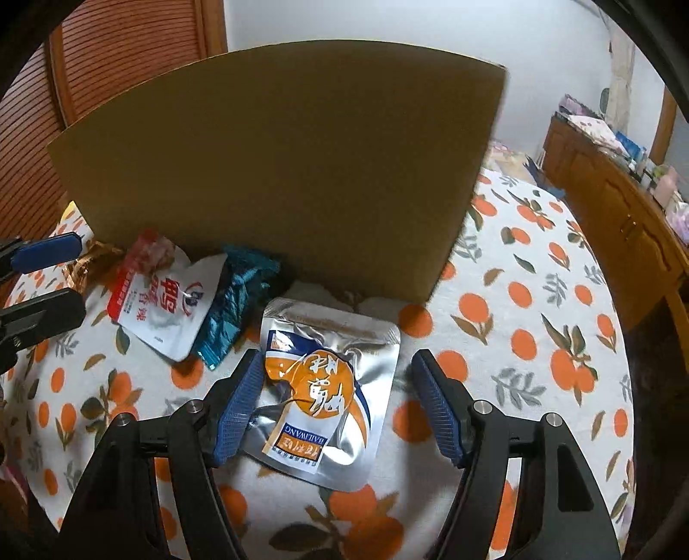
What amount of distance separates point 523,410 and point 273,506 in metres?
0.13

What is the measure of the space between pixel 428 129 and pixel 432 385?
3.55 inches

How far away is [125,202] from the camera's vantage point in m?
0.13

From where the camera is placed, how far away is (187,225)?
0.440 ft

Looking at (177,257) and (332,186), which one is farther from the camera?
(177,257)

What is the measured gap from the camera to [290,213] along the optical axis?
11.1 centimetres

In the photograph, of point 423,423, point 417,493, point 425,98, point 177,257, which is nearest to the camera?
point 425,98

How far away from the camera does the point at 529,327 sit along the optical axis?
0.13 metres

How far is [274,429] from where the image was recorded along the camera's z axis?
0.10 m

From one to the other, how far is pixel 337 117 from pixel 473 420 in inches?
4.16

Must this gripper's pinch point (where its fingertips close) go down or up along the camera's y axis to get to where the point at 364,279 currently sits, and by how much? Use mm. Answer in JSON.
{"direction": "up", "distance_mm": 39}

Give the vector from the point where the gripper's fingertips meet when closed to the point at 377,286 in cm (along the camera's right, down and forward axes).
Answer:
(2.0, -3.6, 1.0)

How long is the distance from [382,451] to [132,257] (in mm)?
180

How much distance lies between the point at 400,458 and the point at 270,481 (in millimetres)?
57

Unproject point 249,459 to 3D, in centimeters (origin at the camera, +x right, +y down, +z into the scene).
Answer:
(-3.9, 7.6, 9.4)

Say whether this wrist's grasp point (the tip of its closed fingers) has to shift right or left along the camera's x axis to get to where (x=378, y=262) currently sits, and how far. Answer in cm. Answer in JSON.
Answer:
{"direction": "right", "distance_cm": 1.8}

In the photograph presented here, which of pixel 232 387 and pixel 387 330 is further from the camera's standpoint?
pixel 387 330

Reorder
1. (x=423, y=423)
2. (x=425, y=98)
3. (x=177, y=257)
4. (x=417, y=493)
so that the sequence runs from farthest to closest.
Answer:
(x=177, y=257)
(x=423, y=423)
(x=417, y=493)
(x=425, y=98)

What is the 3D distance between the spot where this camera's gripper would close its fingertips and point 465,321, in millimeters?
74

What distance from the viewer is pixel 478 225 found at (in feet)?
0.62

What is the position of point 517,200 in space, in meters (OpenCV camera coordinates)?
(0.189, -0.090, 0.221)

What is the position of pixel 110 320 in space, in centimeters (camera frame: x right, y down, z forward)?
(-15.9, 2.4, 13.4)

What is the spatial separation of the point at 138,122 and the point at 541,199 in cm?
36.2

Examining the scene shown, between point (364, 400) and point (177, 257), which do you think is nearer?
point (364, 400)

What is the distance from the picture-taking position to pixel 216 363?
4.75 inches

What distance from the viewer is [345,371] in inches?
4.25

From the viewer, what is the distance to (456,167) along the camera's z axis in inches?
3.00
